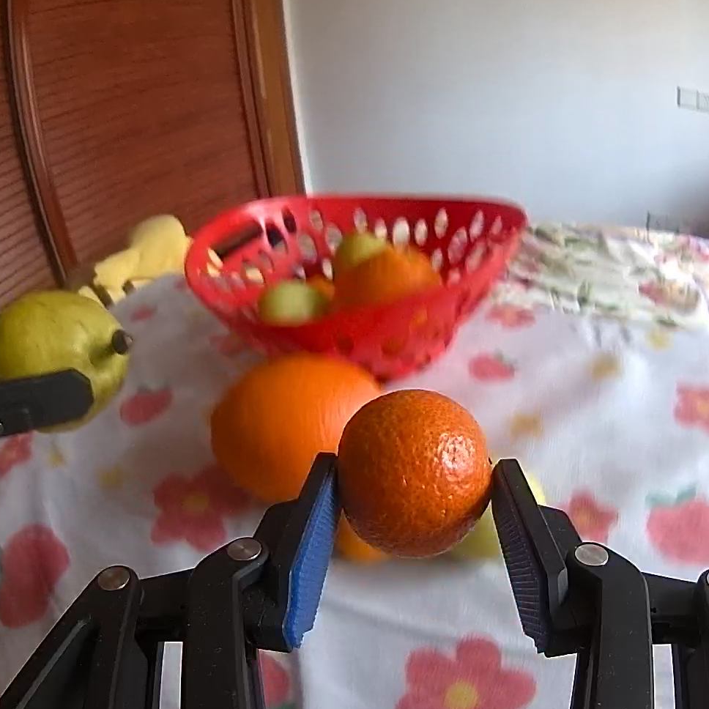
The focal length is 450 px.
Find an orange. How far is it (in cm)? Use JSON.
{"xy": [413, 456], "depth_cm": 9.9}
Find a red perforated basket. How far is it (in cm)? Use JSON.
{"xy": [266, 241], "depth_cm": 37.6}
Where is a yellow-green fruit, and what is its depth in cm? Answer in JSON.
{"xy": [51, 330], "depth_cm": 11.6}
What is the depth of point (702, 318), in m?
0.83
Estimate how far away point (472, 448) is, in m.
0.11
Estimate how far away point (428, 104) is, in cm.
189.1
